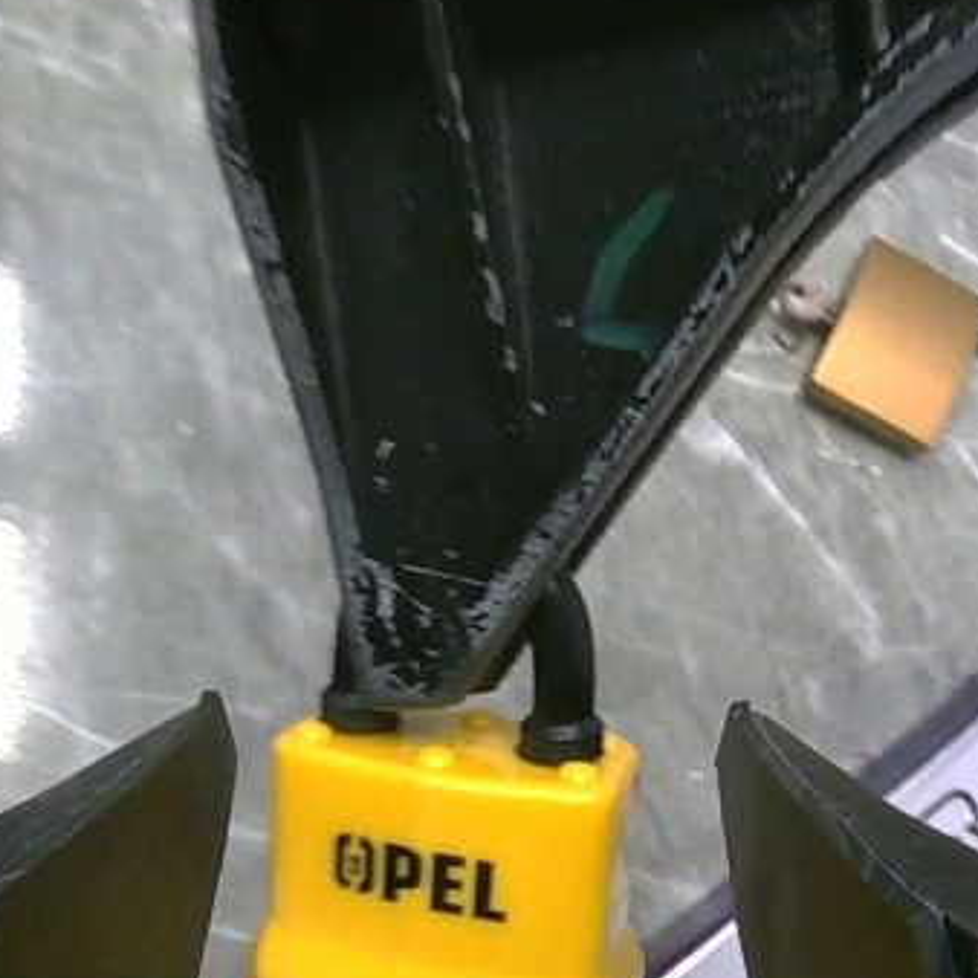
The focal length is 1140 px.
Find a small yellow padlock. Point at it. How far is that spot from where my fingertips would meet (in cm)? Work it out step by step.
Where the fingertips would meet: at (469, 740), depth ≈ 14.9 cm
Small yellow padlock: at (447, 924), depth ≈ 13.4 cm
Ahead = object depth - fingertip depth = 13.4 - 14.9 = -1.5 cm
Right of the fingertips ≈ -0.2 cm
Down from the fingertips ≈ 2.0 cm
Straight-line distance = √(ahead² + right² + down²) = √((-1.5)² + (-0.2)² + 2.0²) = 2.5 cm
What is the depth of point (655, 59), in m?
0.11
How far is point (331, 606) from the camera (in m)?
0.36
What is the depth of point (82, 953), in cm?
9.9
